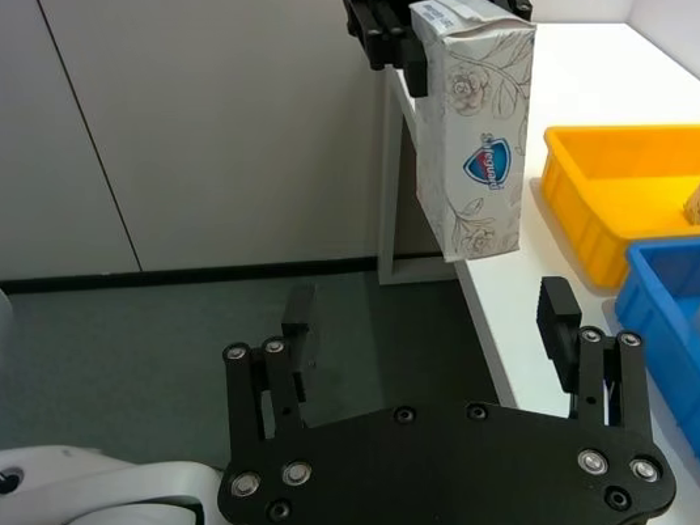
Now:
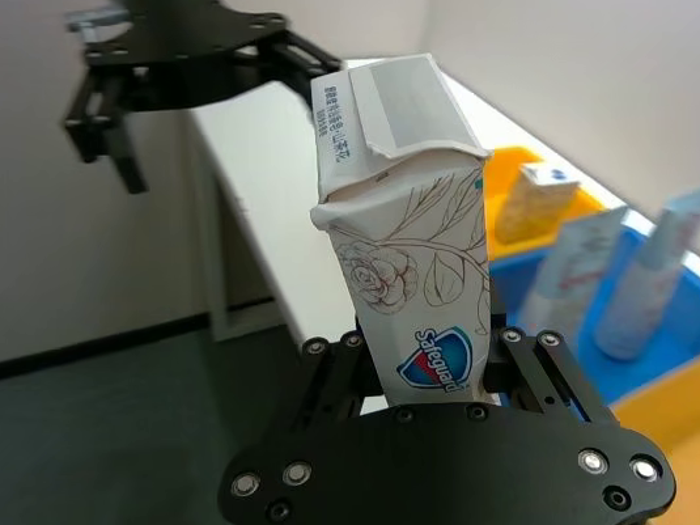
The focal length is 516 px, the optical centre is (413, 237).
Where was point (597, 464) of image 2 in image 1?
on the gripper
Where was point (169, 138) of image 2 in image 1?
[367, 89]
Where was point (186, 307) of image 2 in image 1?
[358, 248]
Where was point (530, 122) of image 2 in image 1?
out of view
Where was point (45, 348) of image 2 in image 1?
[244, 263]
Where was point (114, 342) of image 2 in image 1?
[296, 268]
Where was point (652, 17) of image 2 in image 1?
out of view
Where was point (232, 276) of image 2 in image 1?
[402, 227]
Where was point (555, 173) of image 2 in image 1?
out of view
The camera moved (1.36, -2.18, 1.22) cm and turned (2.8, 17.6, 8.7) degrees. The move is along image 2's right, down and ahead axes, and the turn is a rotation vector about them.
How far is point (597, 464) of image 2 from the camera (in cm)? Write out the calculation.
Same point in image 1: it moves with the camera, so can't triangulate
Estimated depth ≈ 10.8 cm
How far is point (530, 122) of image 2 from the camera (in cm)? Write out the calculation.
Same point in image 1: out of view, so can't triangulate
Estimated depth ≈ 86.6 cm
